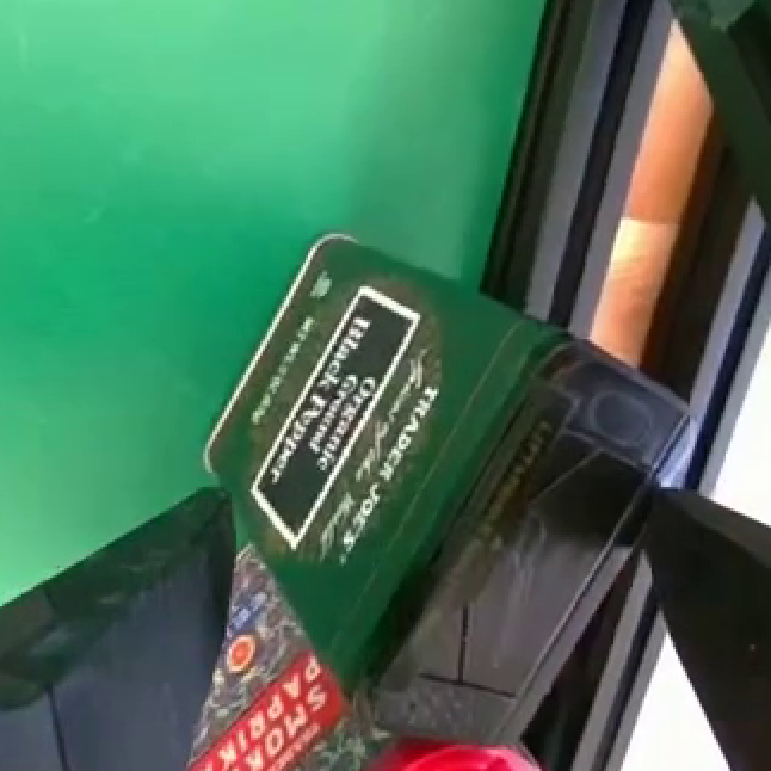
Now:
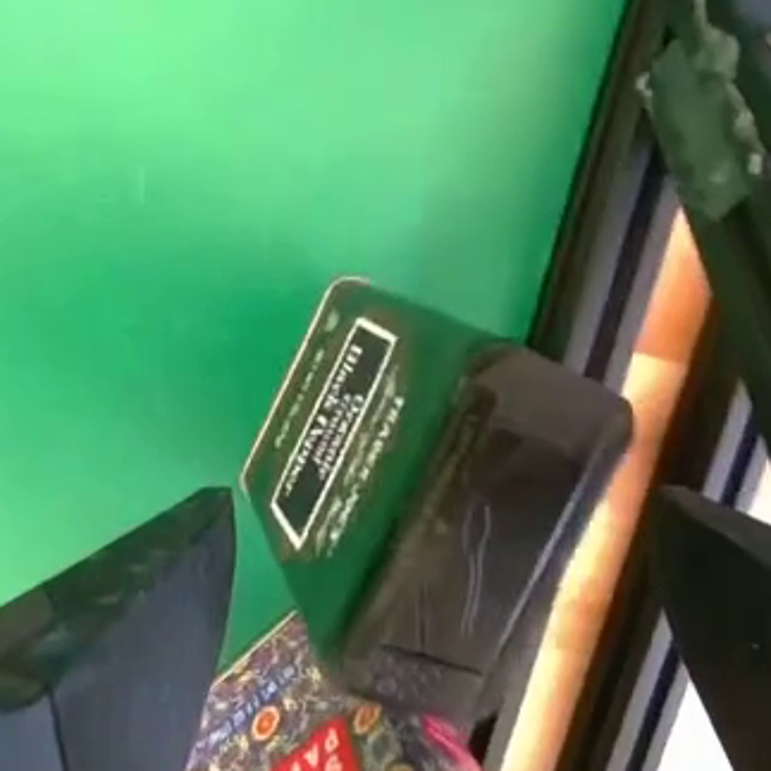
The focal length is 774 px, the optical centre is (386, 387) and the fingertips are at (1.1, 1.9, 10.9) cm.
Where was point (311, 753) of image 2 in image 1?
[291, 683]
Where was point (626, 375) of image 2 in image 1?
[613, 245]
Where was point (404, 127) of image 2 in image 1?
out of view
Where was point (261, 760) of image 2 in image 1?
[238, 694]
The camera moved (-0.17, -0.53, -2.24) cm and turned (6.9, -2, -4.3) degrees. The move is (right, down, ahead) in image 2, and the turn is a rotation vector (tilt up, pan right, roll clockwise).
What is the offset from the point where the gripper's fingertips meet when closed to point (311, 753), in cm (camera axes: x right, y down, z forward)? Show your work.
Match in image 1: (291, 683)
Lens distortion: small
Corrected for the turn = (291, 683) rotated by (-6.9, 2, 4.3) degrees = (287, 786)
Shift in y = 786 - 753 = 33 px
Pixels from centre = 786 - 387 = 399 px
Depth = (focal length · move down - pixels from centre · move ahead) / shift = (774 · (-0.53) - 399 · (-2.24)) / 33 = (-410.22 - (-893.76)) / 33 = 483.54 / 33 = 14.7 cm
Right of the camera = (x - centre x) · depth / focal length = (311 - 386) · 14.7 / 774 = -1.4 cm
Down from the camera = (y - centre y) · depth / focal length = (753 - 387) · 14.7 / 774 = 7.0 cm
From the fingertips = (right, down, depth) - fingertips = (-1.4, 7.0, 14.7) - (1.1, 1.9, 10.9) = (-2.5, 5.1, 3.8) cm
Between the fingers? no
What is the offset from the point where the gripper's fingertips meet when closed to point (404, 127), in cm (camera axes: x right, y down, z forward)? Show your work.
Match in image 1: out of view, so can't triangulate
Estimated depth ≈ 17.5 cm
Right of the camera = (x - centre x) · depth / focal length = (404 - 386) · 17.5 / 774 = 0.4 cm
Down from the camera = (y - centre y) · depth / focal length = (127 - 387) · 17.5 / 774 = -5.9 cm
From the fingertips = (right, down, depth) - fingertips = (0.4, -5.9, 17.5) - (1.1, 1.9, 10.9) = (-0.7, -7.8, 6.6) cm
Between the fingers? no
